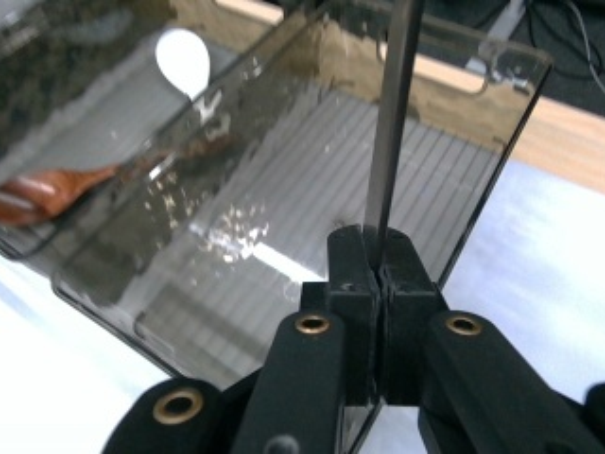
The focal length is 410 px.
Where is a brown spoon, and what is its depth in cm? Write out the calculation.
Pixel: (38, 193)
Edges: (43, 170), (53, 217)
Size in pixels = sqrt((53 - 43)**2 + (217 - 170)**2) = 48 px
Real size ~ 3.5 cm
Depth = focal length * real size / size in pixels = 410 * 3.5 / 48 = 29.9 cm
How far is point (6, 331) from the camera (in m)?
0.253
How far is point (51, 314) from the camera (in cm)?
25.7
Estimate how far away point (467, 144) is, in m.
0.310
